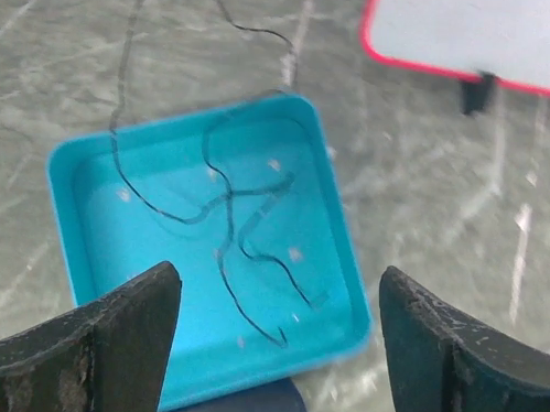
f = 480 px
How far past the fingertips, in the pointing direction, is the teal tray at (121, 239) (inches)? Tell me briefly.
Something like 5.1 inches.

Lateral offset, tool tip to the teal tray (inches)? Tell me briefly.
Something like 5.0 inches left.

